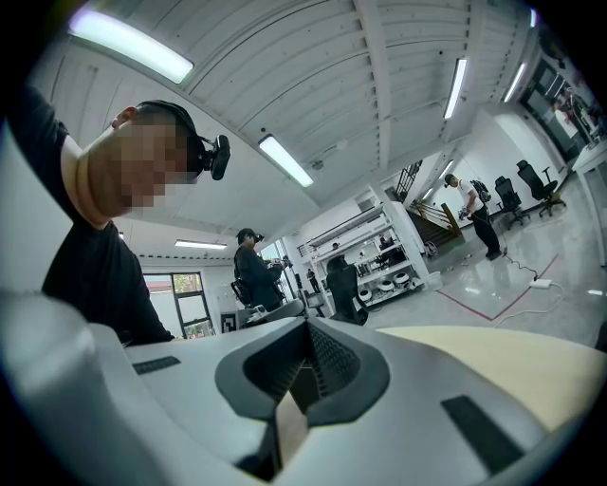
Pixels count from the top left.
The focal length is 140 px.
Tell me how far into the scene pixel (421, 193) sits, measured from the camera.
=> 4.84 m.
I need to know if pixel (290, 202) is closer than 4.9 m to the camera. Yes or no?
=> Yes.
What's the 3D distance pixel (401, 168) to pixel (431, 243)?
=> 2.23 m.
